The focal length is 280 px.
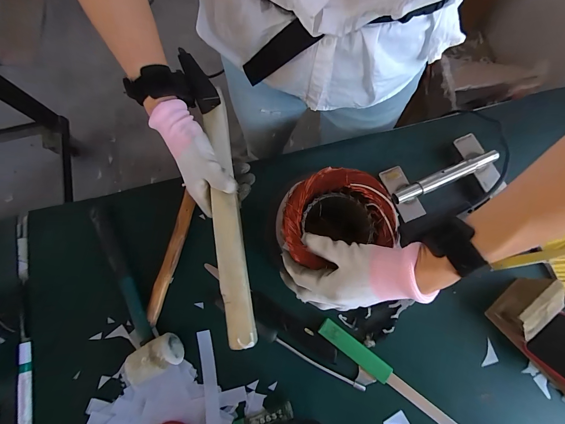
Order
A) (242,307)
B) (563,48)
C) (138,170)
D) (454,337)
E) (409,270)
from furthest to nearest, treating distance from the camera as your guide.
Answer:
(138,170), (563,48), (454,337), (242,307), (409,270)

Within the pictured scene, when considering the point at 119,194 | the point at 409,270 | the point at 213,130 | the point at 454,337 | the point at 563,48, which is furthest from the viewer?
the point at 563,48

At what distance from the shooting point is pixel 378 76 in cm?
36.2

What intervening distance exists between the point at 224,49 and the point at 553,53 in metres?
1.071

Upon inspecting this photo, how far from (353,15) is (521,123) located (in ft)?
1.564

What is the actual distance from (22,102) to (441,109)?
4.837 feet

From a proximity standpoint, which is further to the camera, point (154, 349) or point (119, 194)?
point (119, 194)

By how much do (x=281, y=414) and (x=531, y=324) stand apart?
0.364 m

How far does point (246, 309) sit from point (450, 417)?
34.4cm

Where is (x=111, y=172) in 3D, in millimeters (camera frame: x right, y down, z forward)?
(-777, -182, 1278)

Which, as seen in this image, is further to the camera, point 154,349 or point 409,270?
point 154,349

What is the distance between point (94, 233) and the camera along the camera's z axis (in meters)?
0.457

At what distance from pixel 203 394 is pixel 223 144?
1.190 ft

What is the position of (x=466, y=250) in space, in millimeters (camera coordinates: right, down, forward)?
(146, 31, 223)

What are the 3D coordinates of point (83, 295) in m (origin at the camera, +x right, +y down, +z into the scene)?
(-0.307, 0.129, 0.435)

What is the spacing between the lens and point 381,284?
26.2cm

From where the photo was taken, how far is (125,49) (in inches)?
12.29

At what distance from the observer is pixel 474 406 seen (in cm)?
40.2

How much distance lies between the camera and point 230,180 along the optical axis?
33.5 cm

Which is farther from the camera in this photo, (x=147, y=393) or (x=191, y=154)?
(x=147, y=393)

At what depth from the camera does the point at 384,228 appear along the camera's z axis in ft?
1.055

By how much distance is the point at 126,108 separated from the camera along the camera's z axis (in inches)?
54.58

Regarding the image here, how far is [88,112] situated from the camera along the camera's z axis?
130.9 cm
